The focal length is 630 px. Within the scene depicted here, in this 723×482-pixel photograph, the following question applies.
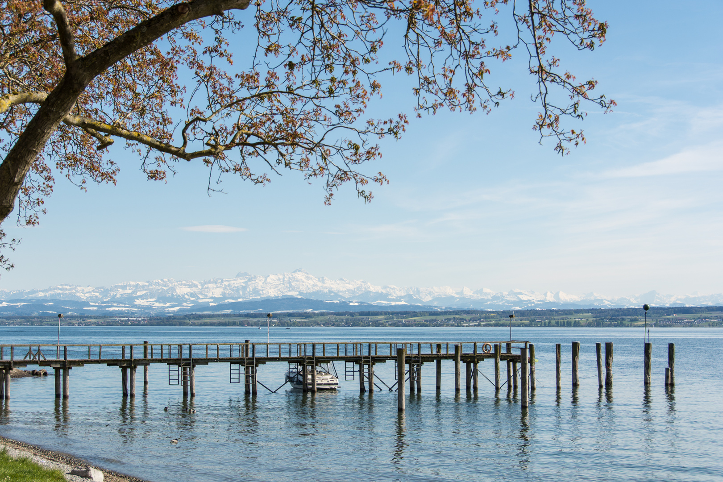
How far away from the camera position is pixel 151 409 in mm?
43656

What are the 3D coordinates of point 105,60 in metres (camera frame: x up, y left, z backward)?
(2.72, 3.86, -9.46)

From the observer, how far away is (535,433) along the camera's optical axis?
3466 centimetres

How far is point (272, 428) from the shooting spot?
36469 mm

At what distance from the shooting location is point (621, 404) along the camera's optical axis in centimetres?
4712

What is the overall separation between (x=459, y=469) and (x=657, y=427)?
1755cm

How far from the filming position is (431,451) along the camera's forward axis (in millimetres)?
29609

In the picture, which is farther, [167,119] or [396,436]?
[396,436]

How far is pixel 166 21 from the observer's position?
951 centimetres

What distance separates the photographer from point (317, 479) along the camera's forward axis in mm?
24562

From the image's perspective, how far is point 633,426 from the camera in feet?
123

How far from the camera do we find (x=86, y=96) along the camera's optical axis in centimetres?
1580

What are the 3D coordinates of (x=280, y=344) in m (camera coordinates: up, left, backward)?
(-7.56, 5.96, -45.88)

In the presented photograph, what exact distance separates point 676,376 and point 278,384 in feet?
145

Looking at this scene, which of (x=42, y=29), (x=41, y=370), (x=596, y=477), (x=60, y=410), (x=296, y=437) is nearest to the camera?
(x=42, y=29)

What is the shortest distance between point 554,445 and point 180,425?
2098 centimetres

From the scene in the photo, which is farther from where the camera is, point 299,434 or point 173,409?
point 173,409

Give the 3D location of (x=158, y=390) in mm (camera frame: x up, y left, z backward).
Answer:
(-13266, 18025, -55719)

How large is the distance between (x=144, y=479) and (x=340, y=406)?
23.6 metres

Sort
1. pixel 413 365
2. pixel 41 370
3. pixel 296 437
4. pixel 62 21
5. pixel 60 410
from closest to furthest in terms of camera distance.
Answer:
pixel 62 21, pixel 296 437, pixel 60 410, pixel 413 365, pixel 41 370

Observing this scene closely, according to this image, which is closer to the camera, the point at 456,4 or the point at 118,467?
the point at 456,4

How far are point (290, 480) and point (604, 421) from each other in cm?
2329

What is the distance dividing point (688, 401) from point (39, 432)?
149ft
